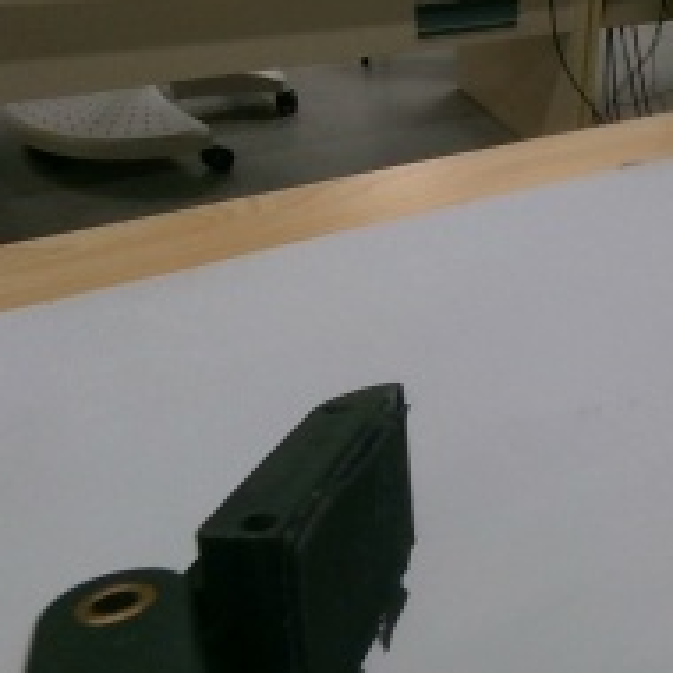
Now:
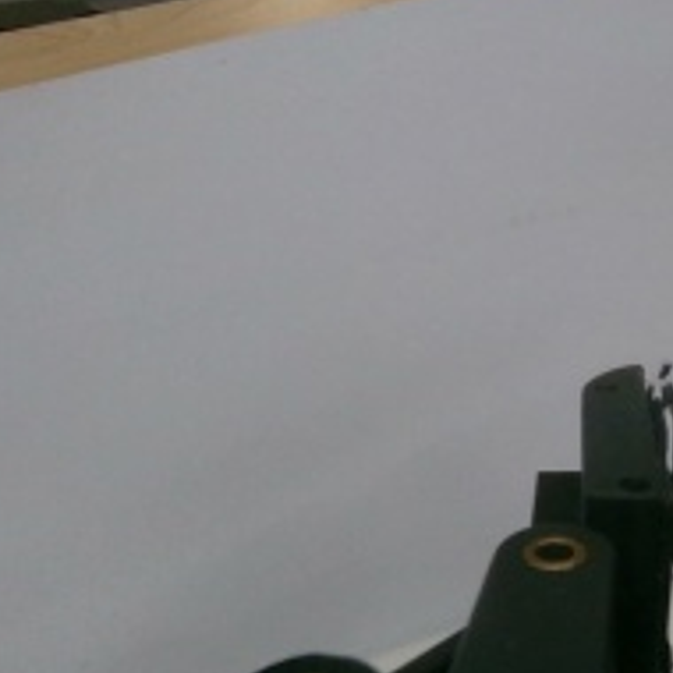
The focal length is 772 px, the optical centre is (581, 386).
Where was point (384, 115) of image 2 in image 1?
[475, 304]
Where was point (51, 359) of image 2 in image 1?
[189, 523]
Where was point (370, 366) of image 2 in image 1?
[452, 545]
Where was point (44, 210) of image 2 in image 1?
[190, 385]
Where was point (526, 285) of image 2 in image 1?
[590, 474]
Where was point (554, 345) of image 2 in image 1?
[613, 534]
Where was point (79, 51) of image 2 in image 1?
[223, 231]
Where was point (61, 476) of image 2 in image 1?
hidden
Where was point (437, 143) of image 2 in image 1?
[520, 333]
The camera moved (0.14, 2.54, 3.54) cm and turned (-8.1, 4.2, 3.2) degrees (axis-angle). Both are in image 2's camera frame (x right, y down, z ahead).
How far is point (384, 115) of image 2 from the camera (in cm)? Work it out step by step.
Match in image 1: (475, 304)
Lens distortion: small
With the camera's turn undone = (475, 304) rotated by (8.1, -4.2, -3.2) degrees = (405, 197)
Shift in y = 197 - 115 = 82 px
Pixels from centre = 197 - 386 = -189 px
Depth = (focal length * move down - pixels from centre * move ahead) / shift = (772 * 2.54 - (-189) * 3.54) / 82 = (1960.88 - (-669.06)) / 82 = 2629.94 / 82 = 32.1 cm
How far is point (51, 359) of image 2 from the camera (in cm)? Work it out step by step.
Match in image 1: (189, 523)
Lens distortion: small
With the camera's turn undone = (189, 523) rotated by (8.1, -4.2, -3.2) degrees = (128, 439)
Shift in y = 439 - 359 = 80 px
Pixels from centre = 439 - 386 = 53 px
Depth = (focal length * move down - pixels from centre * move ahead) / shift = (772 * 2.54 - 53 * 3.54) / 80 = (1960.88 - 187.62) / 80 = 1773.26 / 80 = 22.2 cm
